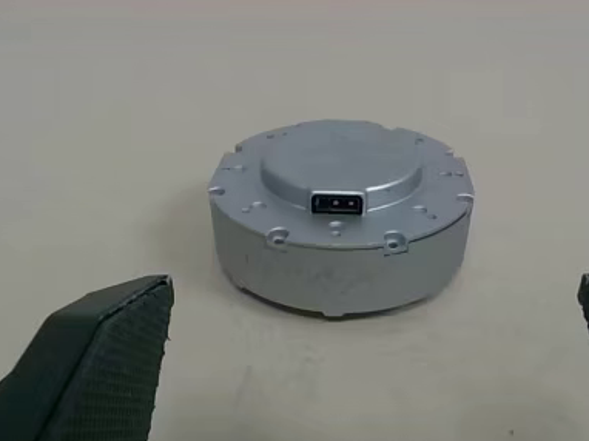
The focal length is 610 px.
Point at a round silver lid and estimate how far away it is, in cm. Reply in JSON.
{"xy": [401, 181], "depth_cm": 18.6}
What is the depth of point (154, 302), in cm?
9.4
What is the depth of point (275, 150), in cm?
20.3
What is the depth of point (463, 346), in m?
0.183
